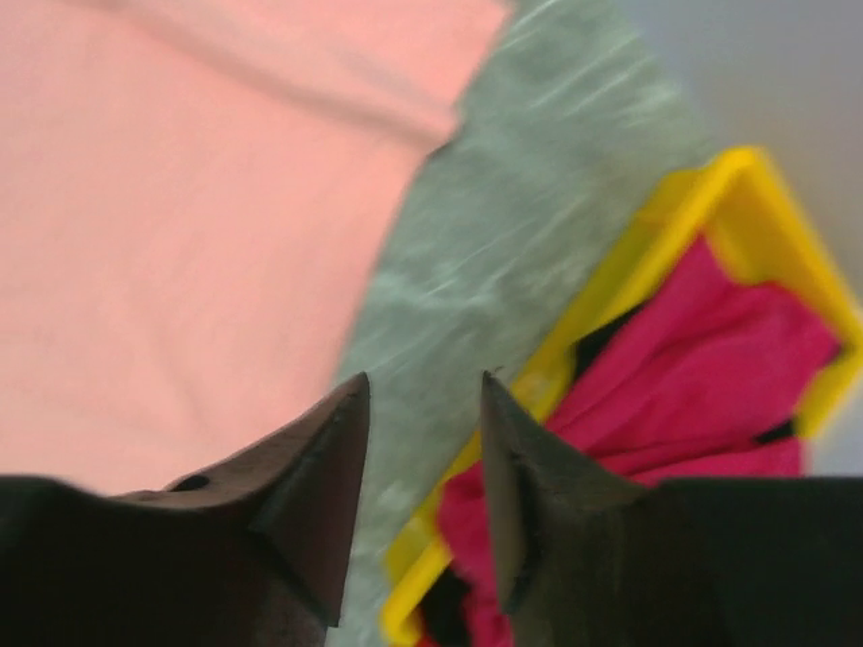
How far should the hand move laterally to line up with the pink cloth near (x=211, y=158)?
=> 0.112 metres to the left
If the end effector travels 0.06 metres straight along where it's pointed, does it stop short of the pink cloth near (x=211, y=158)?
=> yes
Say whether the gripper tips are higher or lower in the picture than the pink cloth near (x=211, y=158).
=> lower
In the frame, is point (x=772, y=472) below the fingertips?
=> yes
